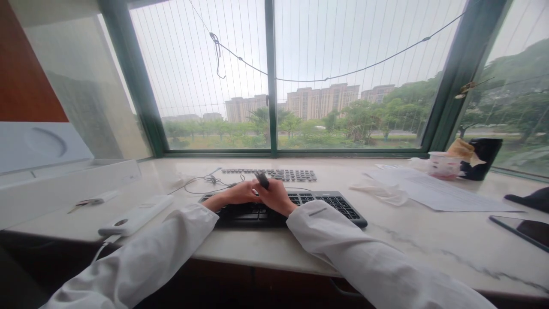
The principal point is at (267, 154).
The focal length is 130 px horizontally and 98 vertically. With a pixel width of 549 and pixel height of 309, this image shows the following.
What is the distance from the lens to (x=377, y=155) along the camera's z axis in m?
0.865

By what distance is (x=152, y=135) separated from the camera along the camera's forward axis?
104.8 centimetres

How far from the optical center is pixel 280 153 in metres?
0.921

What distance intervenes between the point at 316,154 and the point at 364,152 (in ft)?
1.005

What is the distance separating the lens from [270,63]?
74.0 cm

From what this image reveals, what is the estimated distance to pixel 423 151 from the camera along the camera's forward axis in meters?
0.816

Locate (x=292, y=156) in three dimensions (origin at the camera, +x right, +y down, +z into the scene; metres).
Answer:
(0.177, 0.020, 0.930)

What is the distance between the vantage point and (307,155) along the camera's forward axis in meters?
0.923

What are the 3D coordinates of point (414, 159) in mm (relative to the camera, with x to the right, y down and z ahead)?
(720, 38, 646)

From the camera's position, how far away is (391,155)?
858 mm

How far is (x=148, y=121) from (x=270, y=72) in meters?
0.988

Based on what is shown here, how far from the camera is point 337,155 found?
904mm

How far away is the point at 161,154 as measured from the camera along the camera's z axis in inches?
44.57

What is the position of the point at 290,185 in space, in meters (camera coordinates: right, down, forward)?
(0.089, 0.160, 0.507)
